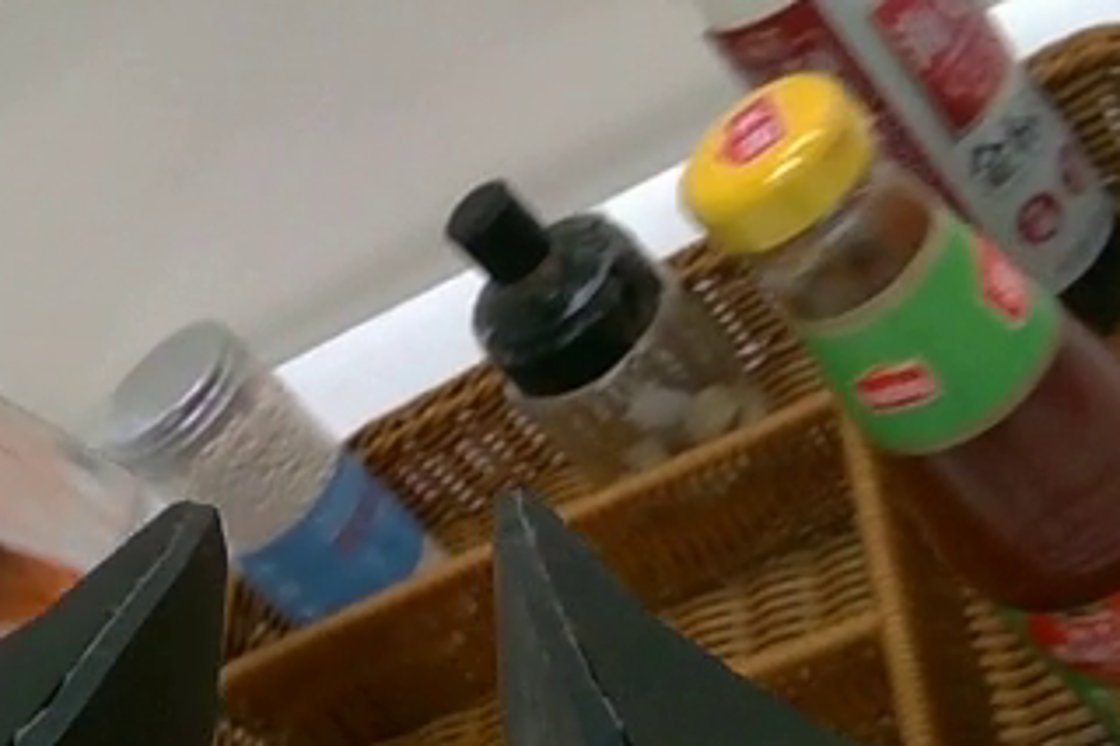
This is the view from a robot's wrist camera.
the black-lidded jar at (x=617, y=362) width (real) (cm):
6.1
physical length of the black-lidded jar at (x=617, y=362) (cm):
10.5
